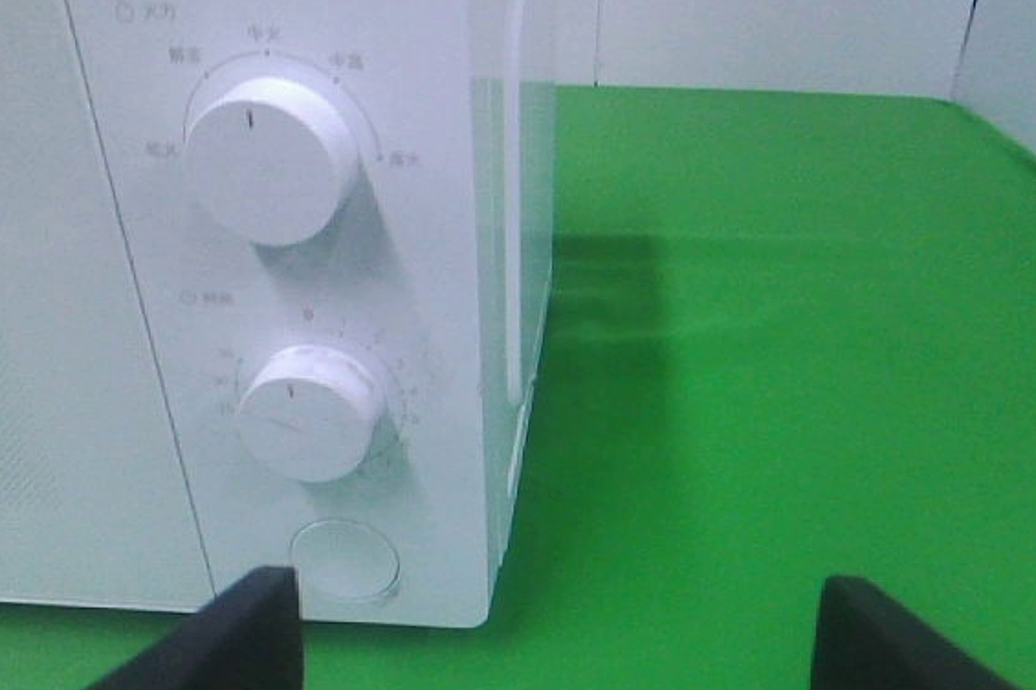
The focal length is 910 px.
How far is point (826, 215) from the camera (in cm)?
67.8
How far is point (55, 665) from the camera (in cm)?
30.8
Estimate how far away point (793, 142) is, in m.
0.827
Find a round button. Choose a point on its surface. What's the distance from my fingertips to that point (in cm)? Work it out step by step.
Where the fingertips would meet: at (566, 635), depth ≈ 12.0 cm
Round button: at (272, 151), depth ≈ 21.1 cm
Forward = object depth − fingertip depth = 21.1 − 12.0 = 9.1 cm
Right of the fingertips ≈ -6.7 cm
Down from the fingertips ≈ -8.7 cm
Straight-line distance = √(forward² + right² + down²) = √(9.1² + (-6.7)² + (-8.7)²) = 14.3 cm
